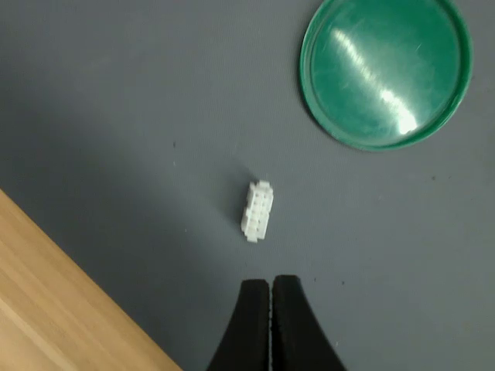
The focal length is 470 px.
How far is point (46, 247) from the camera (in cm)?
24.4
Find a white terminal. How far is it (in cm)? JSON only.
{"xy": [257, 210], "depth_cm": 22.9}
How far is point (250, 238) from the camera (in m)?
0.232
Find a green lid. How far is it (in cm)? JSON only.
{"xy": [386, 72], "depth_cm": 23.7}
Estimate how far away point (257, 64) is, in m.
0.237
